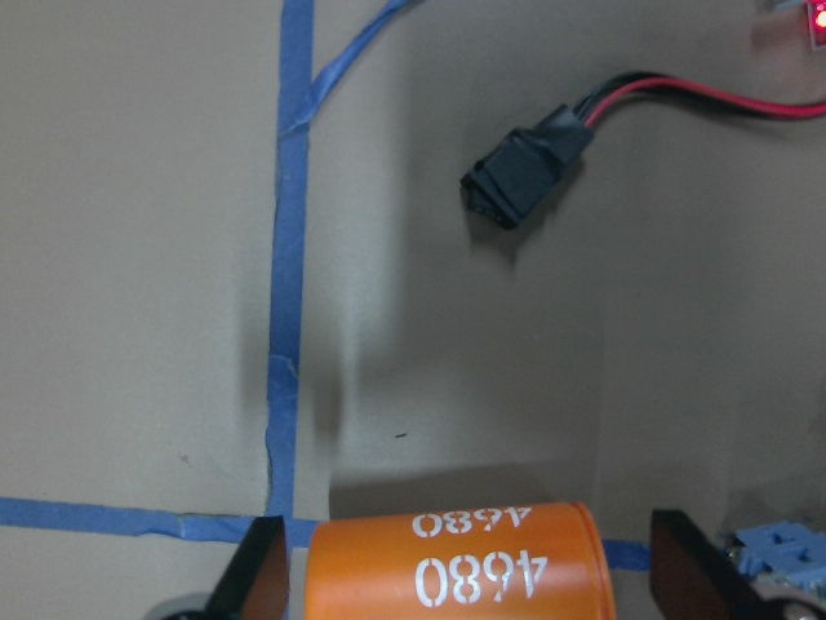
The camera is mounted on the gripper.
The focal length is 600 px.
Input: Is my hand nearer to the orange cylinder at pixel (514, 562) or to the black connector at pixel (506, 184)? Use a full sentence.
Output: Comparing the orange cylinder at pixel (514, 562) with the black connector at pixel (506, 184), the fingertips are nearer to the orange cylinder.
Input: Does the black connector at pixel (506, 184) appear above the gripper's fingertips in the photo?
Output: Yes.
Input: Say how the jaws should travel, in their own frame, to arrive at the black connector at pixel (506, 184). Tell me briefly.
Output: You'd move 13 mm right, 92 mm up and 18 mm forward.
